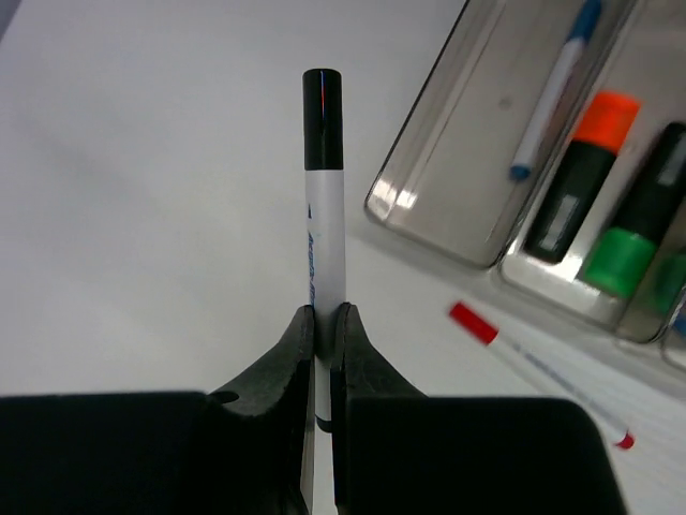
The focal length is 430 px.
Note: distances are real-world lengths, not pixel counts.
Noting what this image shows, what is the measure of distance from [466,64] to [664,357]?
0.219 meters

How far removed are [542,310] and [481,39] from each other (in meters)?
0.186

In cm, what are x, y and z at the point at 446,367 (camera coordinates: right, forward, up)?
(6.4, 26.9, -6.8)

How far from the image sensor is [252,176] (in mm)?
319

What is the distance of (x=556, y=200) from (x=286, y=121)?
0.195 meters

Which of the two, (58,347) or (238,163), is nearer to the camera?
(238,163)

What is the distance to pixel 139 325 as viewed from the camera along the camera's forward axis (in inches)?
12.94

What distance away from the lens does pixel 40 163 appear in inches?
14.65

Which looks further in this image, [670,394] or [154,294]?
[154,294]

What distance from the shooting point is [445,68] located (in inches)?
11.47

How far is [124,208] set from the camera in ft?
1.131

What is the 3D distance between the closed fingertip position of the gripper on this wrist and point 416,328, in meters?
0.140

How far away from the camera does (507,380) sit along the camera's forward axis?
0.260 m

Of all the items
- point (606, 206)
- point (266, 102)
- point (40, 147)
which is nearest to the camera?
point (606, 206)

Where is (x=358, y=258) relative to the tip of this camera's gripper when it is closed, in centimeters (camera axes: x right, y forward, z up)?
(1.4, 14.3, 2.1)

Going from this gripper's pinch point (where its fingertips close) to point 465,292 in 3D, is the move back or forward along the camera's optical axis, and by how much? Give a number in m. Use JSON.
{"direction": "forward", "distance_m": 0.123}

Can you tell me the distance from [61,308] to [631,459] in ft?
1.382

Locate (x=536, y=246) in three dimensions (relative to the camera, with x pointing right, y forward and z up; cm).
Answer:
(11.5, 25.3, 0.9)

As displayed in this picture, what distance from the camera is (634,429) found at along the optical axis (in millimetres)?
240

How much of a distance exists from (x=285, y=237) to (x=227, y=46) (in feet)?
0.548

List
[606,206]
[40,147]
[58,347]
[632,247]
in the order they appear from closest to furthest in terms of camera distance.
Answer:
[632,247] → [606,206] → [58,347] → [40,147]

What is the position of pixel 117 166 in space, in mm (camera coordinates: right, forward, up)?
(-190, 351, 78)

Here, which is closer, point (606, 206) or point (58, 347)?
point (606, 206)

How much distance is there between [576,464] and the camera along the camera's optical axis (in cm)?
3.0

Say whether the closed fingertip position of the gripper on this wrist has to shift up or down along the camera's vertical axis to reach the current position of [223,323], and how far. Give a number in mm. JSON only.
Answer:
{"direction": "down", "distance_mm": 27}

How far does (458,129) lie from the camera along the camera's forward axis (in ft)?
0.932

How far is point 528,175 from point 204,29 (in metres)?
0.281
